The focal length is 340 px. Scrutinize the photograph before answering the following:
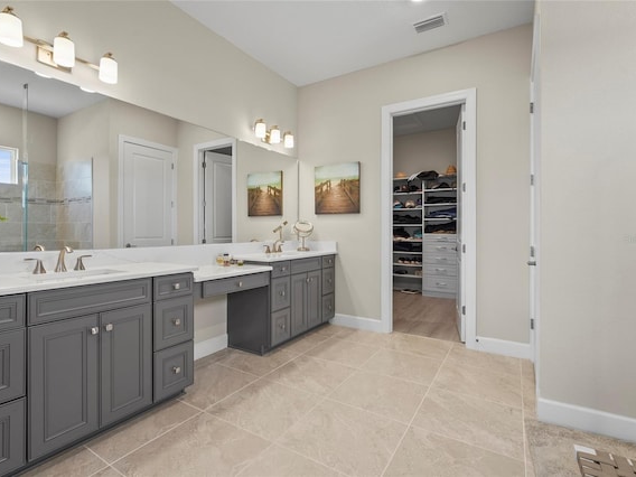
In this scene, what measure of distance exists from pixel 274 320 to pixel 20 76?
7.81 ft

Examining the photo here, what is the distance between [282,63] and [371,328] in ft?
10.0

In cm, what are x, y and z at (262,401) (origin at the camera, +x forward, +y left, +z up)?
(217, 36, -106)

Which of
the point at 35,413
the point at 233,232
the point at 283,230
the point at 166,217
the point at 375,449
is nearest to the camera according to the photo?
the point at 35,413

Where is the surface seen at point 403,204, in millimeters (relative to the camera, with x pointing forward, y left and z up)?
(6393, -1597, 639)

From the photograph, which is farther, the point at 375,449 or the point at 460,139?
the point at 460,139

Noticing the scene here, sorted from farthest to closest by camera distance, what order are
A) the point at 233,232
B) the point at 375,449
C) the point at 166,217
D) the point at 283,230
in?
the point at 283,230
the point at 233,232
the point at 166,217
the point at 375,449

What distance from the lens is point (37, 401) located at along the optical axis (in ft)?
4.71

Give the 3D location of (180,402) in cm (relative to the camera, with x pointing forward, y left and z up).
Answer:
(214, 88, -106)

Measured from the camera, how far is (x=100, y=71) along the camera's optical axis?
2.14m

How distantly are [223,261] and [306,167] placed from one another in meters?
1.75

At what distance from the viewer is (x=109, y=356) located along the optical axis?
1.72m

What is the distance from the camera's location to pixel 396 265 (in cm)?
633

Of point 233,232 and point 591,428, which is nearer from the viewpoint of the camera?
point 591,428

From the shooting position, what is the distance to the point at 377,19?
293cm

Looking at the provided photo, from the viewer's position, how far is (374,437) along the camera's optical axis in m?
1.82

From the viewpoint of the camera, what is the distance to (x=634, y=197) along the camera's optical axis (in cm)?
182

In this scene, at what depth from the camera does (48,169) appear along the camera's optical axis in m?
1.94

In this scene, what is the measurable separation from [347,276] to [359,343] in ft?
2.70

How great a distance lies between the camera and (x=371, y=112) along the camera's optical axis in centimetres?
376

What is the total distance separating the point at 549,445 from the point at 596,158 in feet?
5.05

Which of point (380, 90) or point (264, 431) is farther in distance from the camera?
point (380, 90)

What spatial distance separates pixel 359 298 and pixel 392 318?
0.50 m
